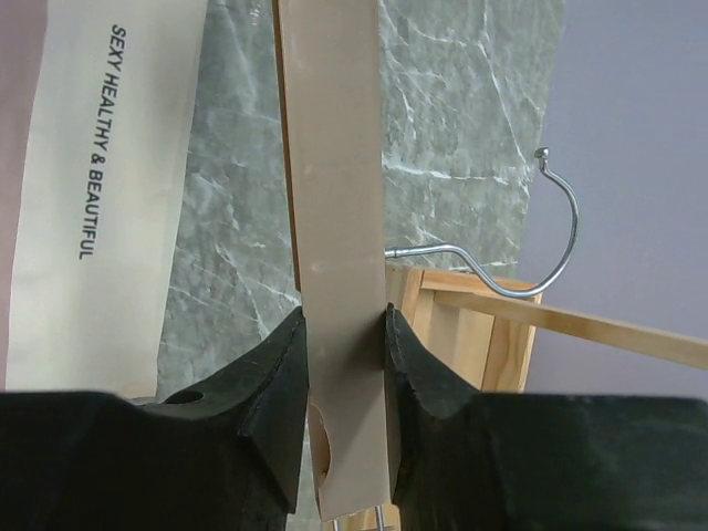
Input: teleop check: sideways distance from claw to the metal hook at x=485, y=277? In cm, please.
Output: 12.2 centimeters to the right
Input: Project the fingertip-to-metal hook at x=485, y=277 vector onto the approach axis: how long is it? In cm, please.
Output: 17.8 centimeters
